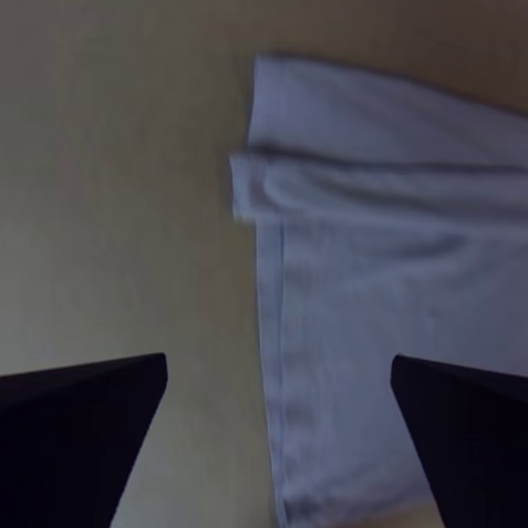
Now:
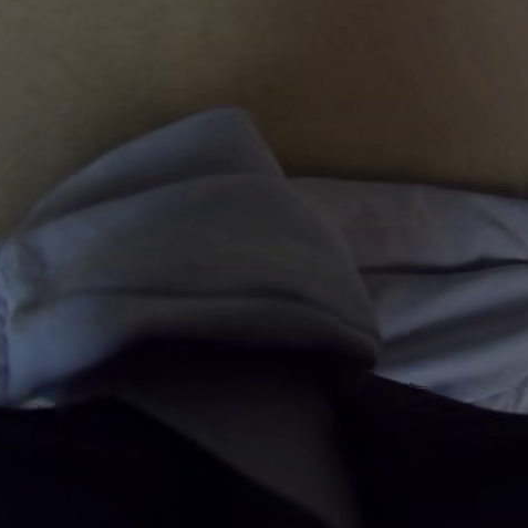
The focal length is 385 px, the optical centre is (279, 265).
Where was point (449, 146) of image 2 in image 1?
[503, 105]
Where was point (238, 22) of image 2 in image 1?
[402, 49]
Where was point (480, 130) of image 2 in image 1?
[523, 99]
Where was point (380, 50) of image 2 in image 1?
[462, 61]
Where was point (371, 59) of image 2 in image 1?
[458, 65]
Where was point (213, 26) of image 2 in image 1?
[394, 50]
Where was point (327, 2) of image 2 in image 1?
[435, 40]
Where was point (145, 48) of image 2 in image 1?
[373, 56]
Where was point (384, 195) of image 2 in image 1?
[467, 115]
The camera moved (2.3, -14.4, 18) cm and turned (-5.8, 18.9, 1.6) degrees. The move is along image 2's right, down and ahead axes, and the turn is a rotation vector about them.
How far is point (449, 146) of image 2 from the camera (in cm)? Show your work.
Match in image 1: (503, 105)
Lens distortion: too large to triangulate
Estimated depth ~ 18.1 cm
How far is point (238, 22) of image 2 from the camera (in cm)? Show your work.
Match in image 1: (402, 49)
Lens distortion: too large to triangulate
Estimated depth ~ 12.0 cm
